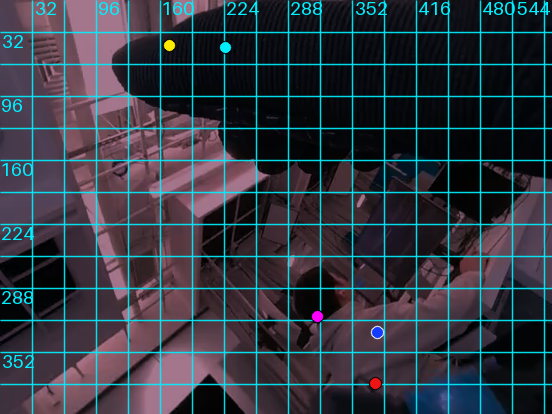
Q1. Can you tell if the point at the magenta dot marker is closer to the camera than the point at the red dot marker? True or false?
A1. False

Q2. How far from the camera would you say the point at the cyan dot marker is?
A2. Somewhere near 7cm.

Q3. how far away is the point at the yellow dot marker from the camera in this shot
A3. Roughly 8cm from the viewpoint.

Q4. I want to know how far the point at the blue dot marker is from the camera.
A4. Depth: 103cm.

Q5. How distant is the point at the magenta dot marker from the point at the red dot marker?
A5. ~27cm

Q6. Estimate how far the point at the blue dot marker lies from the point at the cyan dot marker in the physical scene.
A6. 109cm

